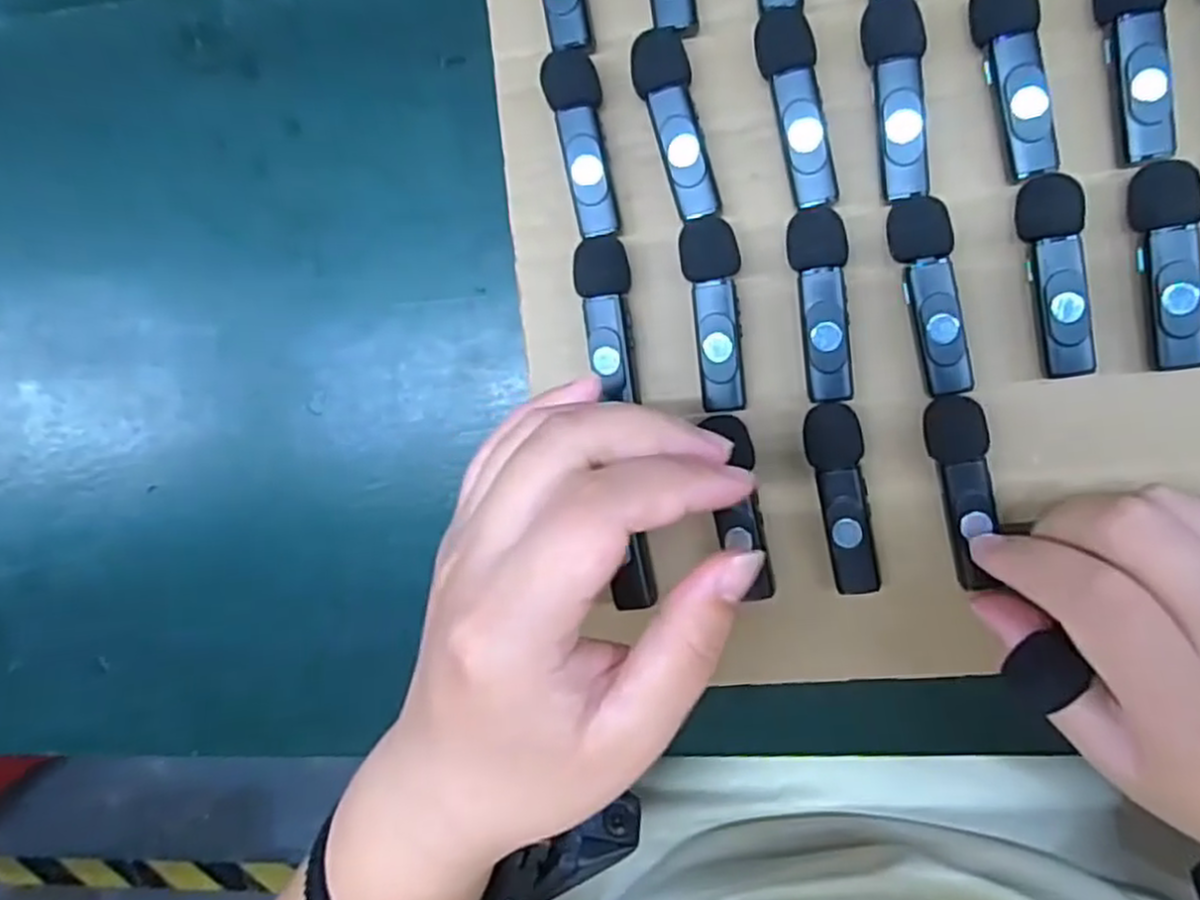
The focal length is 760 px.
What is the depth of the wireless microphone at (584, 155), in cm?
26.9
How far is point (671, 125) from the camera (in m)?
0.26
